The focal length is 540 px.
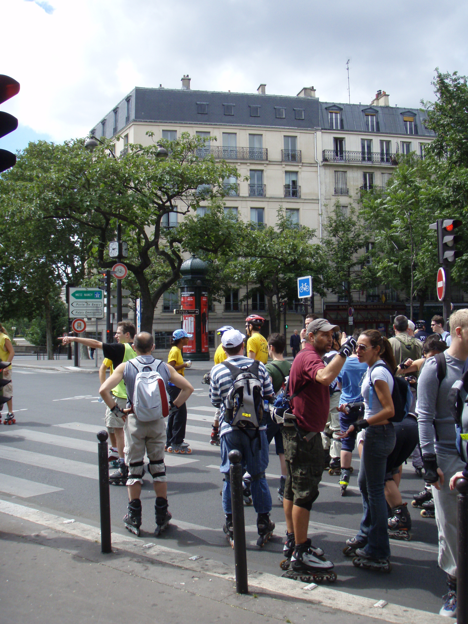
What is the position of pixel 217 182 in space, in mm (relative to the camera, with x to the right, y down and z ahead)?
(-689, -5443, 22562)

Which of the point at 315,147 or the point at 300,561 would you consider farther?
the point at 315,147

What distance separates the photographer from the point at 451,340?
11.4ft

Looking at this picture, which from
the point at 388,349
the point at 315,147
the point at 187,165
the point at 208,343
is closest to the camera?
the point at 388,349

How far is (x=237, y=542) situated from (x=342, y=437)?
2.19 m

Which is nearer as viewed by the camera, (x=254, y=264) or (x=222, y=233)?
(x=222, y=233)

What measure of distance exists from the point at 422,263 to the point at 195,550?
89.3 feet

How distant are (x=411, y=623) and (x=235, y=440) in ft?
6.01

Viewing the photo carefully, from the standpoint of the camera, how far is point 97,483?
6.32 metres

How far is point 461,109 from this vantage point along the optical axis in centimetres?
2350

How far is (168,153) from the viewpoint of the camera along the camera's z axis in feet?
78.8

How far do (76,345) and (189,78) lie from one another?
98.8ft

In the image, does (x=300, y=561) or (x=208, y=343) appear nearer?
(x=300, y=561)

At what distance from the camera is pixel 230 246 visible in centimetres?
2314

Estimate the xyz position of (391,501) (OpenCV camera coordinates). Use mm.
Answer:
(1376, 1657, 4688)

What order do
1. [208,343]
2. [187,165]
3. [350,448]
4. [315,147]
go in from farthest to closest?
[315,147] → [208,343] → [187,165] → [350,448]

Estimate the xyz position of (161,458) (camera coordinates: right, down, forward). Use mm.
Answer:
(-654, 1312, 4805)

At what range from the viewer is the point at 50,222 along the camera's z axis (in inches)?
1286

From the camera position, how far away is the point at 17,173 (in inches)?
1350

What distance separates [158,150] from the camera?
2103cm

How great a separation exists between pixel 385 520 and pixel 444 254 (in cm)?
590

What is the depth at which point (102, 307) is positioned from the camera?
22.4 metres

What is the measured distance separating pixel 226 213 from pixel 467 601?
2255 centimetres
